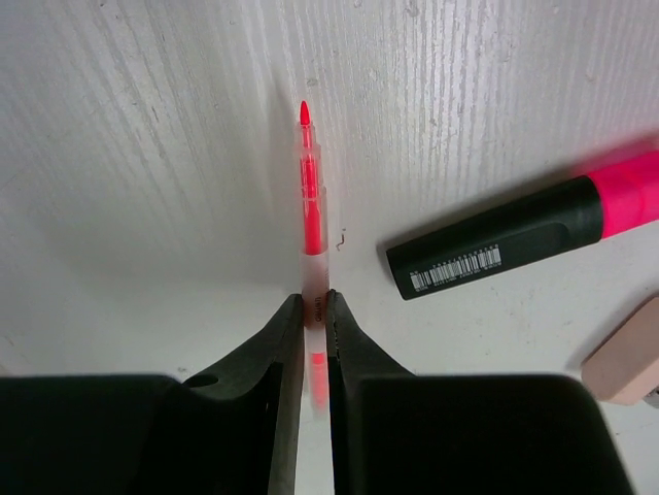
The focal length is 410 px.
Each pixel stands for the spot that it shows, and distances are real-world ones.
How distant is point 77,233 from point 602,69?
17.6 cm

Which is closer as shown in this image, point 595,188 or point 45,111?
point 45,111

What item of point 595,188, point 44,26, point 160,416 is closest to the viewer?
point 160,416

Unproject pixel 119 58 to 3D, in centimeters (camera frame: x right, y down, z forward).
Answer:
(-5.7, -5.2, 10.8)

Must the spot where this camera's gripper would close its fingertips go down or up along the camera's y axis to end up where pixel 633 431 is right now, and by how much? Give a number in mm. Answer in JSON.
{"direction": "down", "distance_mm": 96}

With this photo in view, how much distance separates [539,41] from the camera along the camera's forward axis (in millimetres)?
116

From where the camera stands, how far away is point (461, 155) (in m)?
0.134

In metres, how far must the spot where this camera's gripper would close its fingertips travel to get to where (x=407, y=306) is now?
0.044

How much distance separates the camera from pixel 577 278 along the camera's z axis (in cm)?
17.3

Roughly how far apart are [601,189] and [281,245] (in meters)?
0.111

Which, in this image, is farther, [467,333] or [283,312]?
[467,333]

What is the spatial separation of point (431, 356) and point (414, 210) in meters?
0.082

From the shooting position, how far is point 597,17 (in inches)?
4.48

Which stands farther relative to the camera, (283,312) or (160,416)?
(283,312)

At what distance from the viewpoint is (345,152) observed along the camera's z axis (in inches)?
5.11

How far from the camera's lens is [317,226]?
130 millimetres

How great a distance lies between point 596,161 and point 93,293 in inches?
7.43

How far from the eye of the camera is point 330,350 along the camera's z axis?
0.301 ft

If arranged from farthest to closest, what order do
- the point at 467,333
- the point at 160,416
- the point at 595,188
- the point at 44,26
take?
the point at 467,333
the point at 595,188
the point at 44,26
the point at 160,416

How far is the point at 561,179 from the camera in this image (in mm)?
143

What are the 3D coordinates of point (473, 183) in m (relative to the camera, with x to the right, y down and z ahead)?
(0.049, -0.023, 0.141)

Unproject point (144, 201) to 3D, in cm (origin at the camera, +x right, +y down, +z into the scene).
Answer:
(-6.1, -1.6, 13.3)

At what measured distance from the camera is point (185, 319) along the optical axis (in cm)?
16.4

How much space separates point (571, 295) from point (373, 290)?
0.091m

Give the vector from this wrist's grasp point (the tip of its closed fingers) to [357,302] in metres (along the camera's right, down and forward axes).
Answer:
(0.016, 0.002, 0.018)

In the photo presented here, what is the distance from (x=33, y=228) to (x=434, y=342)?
6.44 inches

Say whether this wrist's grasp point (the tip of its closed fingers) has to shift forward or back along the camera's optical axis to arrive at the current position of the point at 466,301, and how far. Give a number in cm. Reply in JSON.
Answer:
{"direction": "forward", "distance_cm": 2.5}
